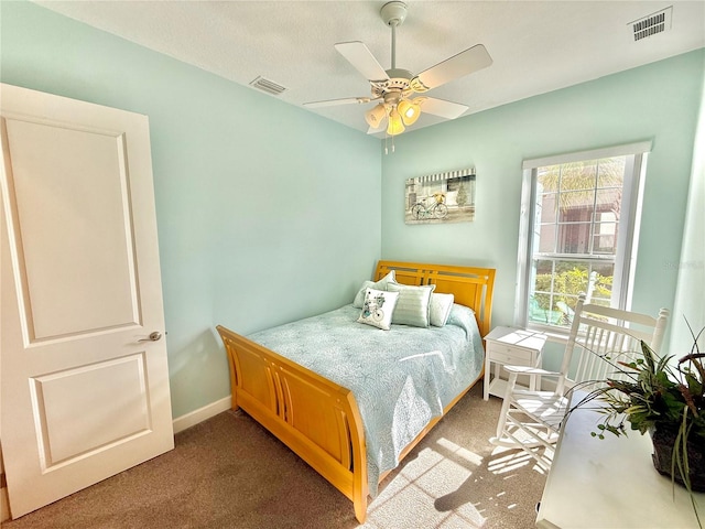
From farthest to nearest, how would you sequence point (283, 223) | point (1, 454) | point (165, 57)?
point (283, 223) → point (165, 57) → point (1, 454)

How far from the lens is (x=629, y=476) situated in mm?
885

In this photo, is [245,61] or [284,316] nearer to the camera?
[245,61]

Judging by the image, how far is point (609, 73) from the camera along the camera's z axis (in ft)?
7.32

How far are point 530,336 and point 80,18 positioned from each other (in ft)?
12.9

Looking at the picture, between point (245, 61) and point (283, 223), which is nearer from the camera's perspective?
point (245, 61)

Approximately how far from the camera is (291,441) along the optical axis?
1955mm

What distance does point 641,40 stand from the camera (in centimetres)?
185

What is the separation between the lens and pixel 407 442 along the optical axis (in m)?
1.81

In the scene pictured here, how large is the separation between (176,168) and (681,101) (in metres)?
3.63

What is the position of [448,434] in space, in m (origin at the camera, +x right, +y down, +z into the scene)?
(0.74, 1.31, 2.21)

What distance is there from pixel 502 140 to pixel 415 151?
971mm

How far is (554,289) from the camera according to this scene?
2680 millimetres

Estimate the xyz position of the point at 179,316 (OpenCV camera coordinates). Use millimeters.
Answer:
(-1329, 401, 2197)

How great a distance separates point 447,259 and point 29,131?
3343mm

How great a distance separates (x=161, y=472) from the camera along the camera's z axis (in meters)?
1.88

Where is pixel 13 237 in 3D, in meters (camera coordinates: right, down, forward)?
(-1.73, -0.14, 1.47)

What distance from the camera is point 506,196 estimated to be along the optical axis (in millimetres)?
2836

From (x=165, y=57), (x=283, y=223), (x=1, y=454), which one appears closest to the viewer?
(x=1, y=454)

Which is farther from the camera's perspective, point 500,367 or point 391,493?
point 500,367

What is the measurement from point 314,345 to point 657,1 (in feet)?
9.60

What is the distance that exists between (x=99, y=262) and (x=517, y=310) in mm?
3388

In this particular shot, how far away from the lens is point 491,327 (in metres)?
3.02
